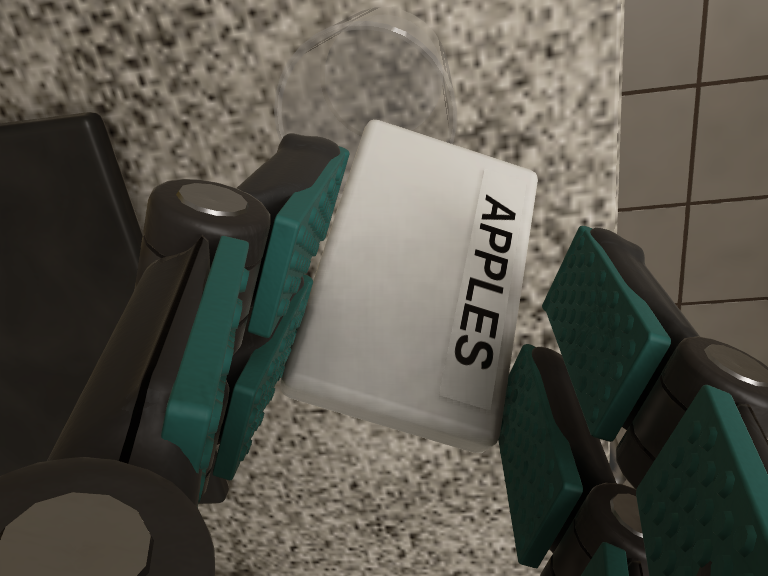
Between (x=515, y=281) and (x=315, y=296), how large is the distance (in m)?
0.05

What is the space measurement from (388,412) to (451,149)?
76mm

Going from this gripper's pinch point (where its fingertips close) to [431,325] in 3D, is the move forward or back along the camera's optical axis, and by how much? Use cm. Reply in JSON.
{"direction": "forward", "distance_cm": 2.2}

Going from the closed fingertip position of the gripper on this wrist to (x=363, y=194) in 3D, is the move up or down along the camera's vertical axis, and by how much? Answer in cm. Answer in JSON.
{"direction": "up", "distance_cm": 3.1}

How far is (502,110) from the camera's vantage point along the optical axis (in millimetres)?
283

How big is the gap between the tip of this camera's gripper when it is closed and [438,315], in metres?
0.02

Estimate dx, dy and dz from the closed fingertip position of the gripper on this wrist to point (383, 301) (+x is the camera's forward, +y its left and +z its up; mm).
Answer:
(22, 8, 5)

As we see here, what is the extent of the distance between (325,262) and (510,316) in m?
0.05

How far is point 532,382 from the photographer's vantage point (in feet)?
0.44

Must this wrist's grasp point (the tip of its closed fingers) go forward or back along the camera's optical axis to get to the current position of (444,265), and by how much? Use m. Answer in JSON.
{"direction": "forward", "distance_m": 0.030}

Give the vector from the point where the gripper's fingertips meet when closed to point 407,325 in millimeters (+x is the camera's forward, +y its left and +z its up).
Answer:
(21, 3, -1)

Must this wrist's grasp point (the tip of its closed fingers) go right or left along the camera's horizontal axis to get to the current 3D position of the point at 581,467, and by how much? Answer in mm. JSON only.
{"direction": "right", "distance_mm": 27}

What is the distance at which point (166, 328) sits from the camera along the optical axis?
6.0 cm

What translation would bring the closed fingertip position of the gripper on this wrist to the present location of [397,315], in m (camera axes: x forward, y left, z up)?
(0.021, 0.005, 0.002)

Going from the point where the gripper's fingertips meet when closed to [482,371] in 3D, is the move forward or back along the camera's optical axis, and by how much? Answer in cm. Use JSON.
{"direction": "forward", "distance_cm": 1.8}

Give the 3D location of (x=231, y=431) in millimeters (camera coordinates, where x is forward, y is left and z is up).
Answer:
(107, 25, -24)

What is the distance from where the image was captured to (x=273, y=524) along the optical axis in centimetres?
42.4

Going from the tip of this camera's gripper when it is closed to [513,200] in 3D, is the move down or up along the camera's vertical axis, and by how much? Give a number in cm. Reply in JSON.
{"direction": "up", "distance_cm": 3.1}

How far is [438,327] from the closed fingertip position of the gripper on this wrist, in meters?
0.02

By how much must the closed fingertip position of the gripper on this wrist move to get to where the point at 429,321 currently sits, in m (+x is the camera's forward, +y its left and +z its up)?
(0.022, -0.002, 0.000)
